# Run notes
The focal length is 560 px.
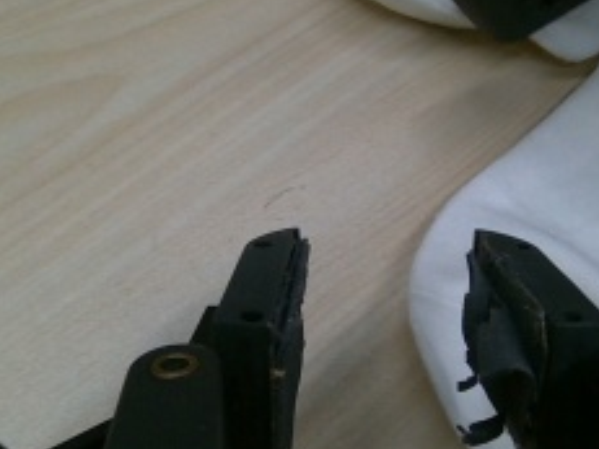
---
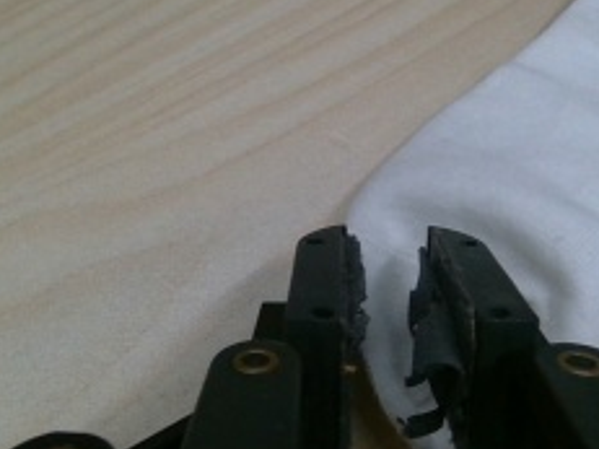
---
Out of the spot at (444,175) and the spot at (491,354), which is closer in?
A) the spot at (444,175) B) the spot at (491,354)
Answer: B
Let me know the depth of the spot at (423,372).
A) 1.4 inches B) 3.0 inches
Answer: B
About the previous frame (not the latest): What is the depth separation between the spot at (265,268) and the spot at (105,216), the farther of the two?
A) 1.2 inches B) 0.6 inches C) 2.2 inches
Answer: C
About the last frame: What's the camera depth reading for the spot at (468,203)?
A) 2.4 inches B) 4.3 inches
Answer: B
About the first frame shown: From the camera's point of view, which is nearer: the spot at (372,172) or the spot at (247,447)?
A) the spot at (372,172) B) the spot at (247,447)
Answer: B
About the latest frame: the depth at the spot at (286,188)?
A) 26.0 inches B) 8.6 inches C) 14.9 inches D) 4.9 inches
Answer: D
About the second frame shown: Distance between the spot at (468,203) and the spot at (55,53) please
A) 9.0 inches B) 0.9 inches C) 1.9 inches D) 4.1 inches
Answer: D
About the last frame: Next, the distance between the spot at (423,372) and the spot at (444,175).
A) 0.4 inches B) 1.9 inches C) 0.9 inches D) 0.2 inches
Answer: B
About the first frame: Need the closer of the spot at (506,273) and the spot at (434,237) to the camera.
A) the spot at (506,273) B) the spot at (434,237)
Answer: A
